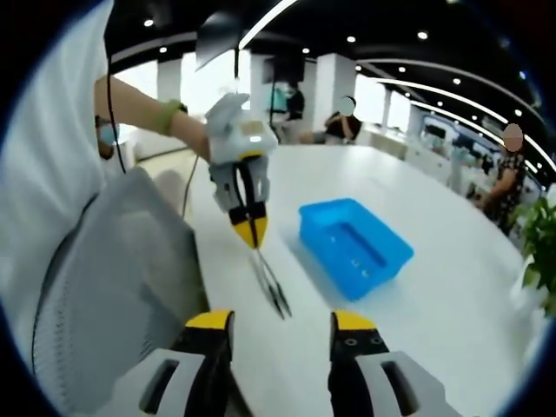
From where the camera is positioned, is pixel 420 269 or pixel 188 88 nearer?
pixel 420 269

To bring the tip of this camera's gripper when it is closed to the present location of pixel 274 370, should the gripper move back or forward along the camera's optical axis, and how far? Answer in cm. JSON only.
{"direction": "forward", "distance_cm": 2.1}

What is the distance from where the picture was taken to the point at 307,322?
19.6 cm

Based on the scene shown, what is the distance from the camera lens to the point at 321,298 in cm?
22.5

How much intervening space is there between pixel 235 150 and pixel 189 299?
20.6cm

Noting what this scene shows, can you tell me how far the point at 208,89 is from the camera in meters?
3.045

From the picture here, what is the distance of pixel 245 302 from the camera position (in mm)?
215

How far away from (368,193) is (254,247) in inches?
15.44

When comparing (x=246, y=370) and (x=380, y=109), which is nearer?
(x=246, y=370)

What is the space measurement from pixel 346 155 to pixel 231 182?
76.9 centimetres

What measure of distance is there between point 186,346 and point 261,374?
5.29 inches

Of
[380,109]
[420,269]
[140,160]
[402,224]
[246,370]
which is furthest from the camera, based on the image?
[380,109]

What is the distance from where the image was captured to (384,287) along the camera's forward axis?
23.7 cm

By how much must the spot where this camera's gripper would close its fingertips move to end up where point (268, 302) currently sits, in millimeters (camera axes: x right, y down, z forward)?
(-19, 40, 92)

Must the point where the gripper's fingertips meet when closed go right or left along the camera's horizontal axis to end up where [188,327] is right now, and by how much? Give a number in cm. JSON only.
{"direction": "left", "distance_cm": 5.0}

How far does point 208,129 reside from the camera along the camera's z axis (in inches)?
6.79

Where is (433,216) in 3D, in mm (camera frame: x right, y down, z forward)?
(472, -17, 420)

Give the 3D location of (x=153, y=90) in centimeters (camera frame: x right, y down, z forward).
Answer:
(-277.0, -287.2, 250.3)

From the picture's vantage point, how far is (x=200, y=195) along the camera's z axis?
0.428 meters

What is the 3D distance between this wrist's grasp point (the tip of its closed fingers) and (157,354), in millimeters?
95

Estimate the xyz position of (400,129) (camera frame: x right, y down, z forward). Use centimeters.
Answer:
(376.6, -291.1, 429.1)

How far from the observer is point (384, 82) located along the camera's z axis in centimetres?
359.9

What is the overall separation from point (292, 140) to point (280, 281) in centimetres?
240.3

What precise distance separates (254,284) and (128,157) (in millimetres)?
4221

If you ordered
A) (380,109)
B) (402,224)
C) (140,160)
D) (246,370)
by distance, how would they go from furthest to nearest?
(380,109) → (140,160) → (402,224) → (246,370)

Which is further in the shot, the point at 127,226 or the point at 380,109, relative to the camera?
the point at 380,109

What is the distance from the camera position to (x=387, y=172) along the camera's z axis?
68.9 cm
